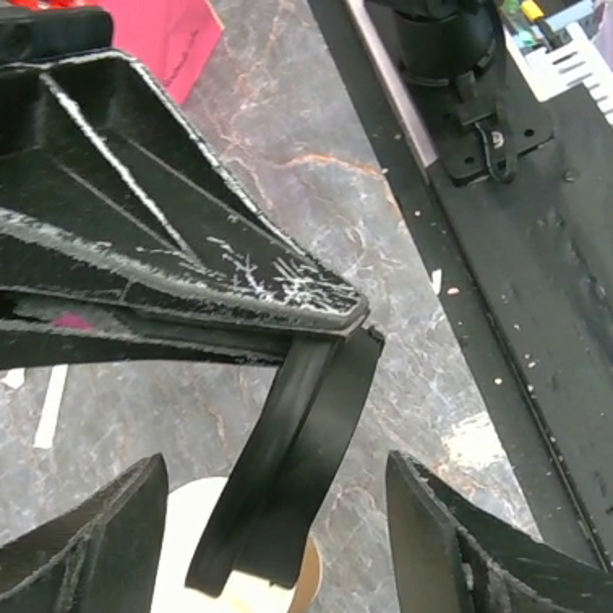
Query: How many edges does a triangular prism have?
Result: A triangular prism has nine edges.
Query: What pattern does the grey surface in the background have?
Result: Marble-like veins
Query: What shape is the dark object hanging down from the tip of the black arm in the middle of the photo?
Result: It is a long, flat strip with a fold or ridge along its length.
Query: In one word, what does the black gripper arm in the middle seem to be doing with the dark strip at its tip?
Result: Holding
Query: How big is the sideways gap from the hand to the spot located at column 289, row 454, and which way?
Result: Right: 3 millimetres
